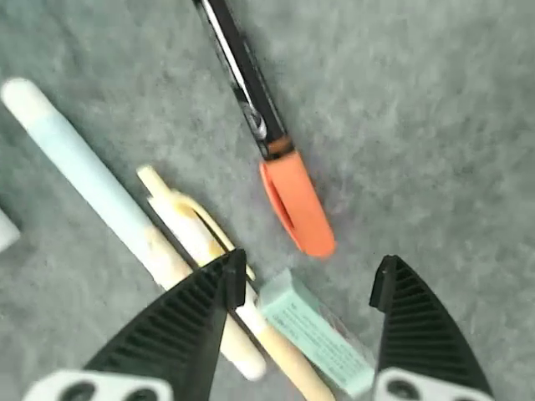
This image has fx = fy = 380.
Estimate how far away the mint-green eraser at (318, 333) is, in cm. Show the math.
Physical size ~ 1.9 cm
Edges: (301, 351), (335, 317)
Apparent size = sqrt((335 - 301)**2 + (351 - 317)**2) = 48 px
Distance from the camera = focal length * physical size / apparent size = 380 * 1.9 / 48 = 15.0 cm
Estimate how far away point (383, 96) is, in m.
0.127
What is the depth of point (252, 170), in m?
0.134
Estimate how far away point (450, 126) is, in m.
0.131
